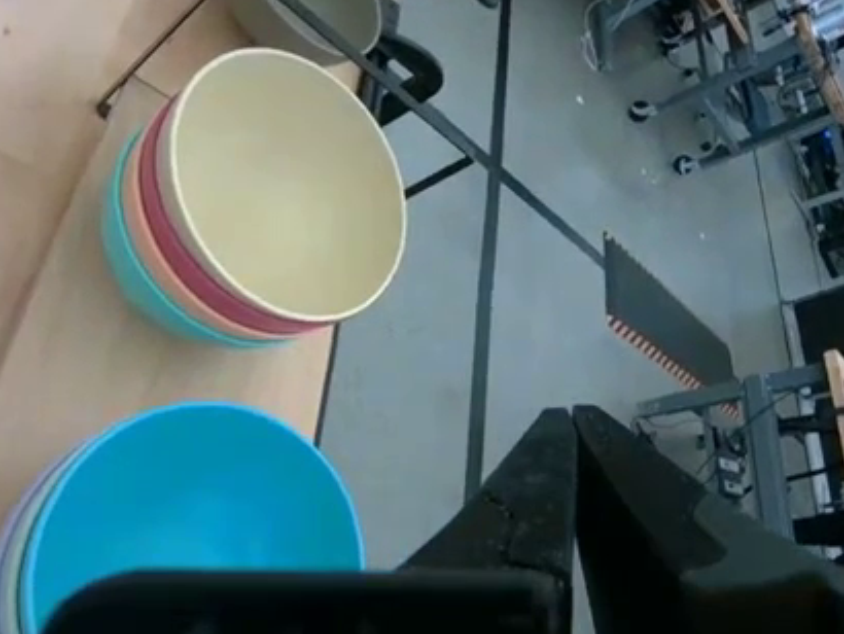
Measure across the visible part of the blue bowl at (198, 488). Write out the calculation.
True size ≈ 13.7 cm
Opposite edges: (26, 547), (335, 469)
Size in the image = √((335 − 26)² + (547 − 469)²) = 319 px
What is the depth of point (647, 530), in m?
0.066
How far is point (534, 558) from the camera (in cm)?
5.9
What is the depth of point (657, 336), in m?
3.117
